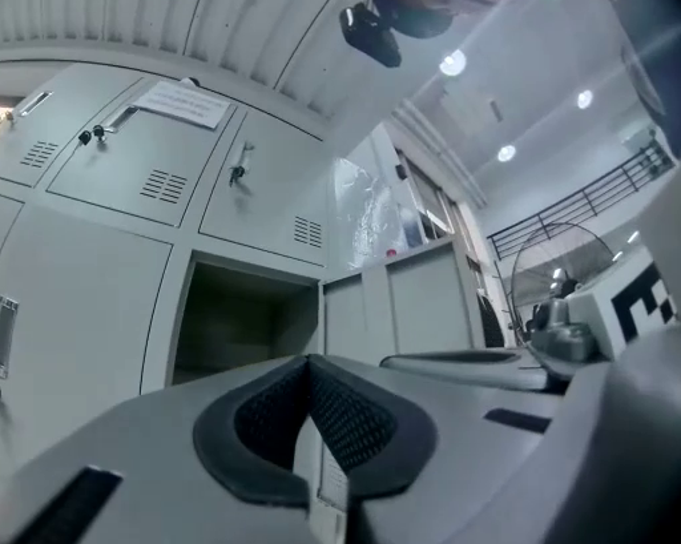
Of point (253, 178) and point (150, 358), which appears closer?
point (150, 358)

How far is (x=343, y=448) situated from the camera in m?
0.07

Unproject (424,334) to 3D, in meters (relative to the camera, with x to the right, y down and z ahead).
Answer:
(0.121, 0.088, 0.276)

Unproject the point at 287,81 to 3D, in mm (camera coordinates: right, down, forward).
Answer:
(-321, -1358, 1056)

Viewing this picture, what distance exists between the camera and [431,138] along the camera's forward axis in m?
3.50

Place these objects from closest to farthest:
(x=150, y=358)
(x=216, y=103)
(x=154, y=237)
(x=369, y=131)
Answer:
(x=150, y=358) → (x=154, y=237) → (x=216, y=103) → (x=369, y=131)

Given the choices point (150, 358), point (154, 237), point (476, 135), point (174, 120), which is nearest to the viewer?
point (150, 358)

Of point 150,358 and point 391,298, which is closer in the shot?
point 150,358

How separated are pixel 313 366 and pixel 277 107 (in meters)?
1.57

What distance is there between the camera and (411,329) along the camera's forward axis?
0.947 ft

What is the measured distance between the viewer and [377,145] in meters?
2.18

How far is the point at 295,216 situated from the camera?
40.0 centimetres

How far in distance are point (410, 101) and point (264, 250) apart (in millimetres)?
4049

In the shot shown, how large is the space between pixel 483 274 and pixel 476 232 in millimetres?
1174

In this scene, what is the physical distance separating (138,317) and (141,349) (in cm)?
4.1

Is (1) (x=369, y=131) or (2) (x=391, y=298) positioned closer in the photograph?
(2) (x=391, y=298)

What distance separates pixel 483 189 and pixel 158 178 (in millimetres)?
6518

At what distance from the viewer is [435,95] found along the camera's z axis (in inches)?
106.05

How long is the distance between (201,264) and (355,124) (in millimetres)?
1755

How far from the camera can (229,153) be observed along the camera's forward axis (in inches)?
13.56

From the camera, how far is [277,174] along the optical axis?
409 millimetres

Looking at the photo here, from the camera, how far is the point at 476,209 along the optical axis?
209.35 inches

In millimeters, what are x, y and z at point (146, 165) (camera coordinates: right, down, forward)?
(-330, -187, 225)
